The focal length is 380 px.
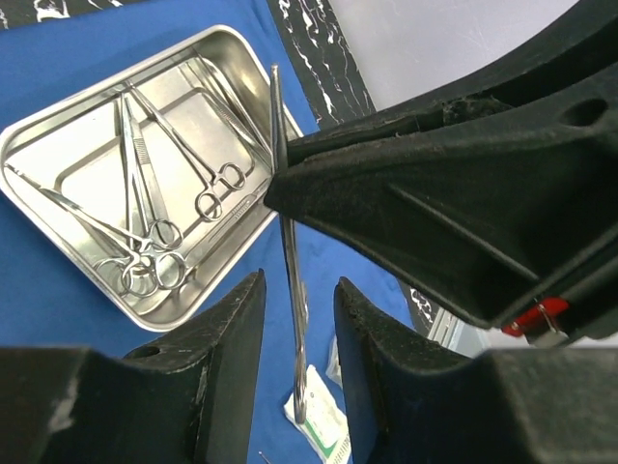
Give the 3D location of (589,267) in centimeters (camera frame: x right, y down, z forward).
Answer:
(7.4, 0.8, 9.6)

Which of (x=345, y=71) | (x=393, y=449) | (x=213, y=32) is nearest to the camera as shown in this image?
(x=393, y=449)

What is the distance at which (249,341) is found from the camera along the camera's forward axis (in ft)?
0.358

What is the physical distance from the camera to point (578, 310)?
4.22 inches

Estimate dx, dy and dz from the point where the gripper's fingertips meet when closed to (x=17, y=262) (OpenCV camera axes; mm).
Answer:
(-178, -1, 87)

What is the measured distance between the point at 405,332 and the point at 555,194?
5.5 cm

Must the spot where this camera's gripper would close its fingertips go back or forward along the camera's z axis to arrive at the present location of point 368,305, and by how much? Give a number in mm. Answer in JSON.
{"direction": "back", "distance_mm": 43}

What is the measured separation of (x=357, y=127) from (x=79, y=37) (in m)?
0.271

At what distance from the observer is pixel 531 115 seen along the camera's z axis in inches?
3.46

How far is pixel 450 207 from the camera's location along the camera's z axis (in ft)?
0.349

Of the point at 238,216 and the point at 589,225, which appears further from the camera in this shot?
the point at 238,216

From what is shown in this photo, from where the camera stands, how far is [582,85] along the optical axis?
86 millimetres

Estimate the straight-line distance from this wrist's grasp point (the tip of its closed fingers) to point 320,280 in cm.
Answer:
28.7

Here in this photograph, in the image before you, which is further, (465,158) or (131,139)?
(131,139)

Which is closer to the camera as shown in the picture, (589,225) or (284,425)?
(589,225)

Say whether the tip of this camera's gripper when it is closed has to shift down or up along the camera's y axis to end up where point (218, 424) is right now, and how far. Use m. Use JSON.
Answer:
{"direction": "down", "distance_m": 0.017}

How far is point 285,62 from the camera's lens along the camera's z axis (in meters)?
0.434

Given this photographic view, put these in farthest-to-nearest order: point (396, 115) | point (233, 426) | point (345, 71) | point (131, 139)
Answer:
point (345, 71), point (131, 139), point (396, 115), point (233, 426)

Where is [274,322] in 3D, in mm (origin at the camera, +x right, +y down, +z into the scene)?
(-27, 88, 378)

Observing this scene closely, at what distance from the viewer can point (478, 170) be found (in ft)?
0.319

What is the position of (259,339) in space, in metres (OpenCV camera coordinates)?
(-0.015, 0.036, 0.130)

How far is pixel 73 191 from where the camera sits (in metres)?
0.265

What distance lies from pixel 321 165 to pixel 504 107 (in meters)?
0.054

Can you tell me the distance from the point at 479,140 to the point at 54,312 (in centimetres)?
26.9

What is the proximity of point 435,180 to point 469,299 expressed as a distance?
0.138 feet

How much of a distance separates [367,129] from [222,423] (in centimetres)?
8.6

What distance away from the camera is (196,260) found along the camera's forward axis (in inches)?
12.91
